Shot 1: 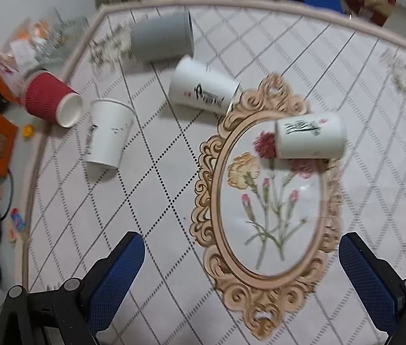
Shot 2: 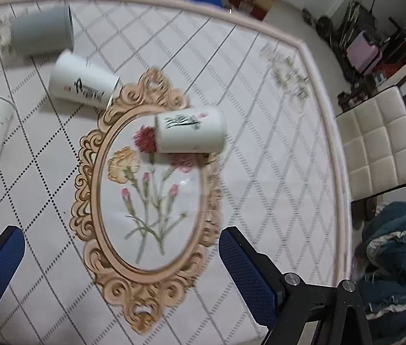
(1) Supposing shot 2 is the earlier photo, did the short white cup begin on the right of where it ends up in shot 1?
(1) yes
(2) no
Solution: 2
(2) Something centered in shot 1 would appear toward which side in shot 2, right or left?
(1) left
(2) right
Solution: 1
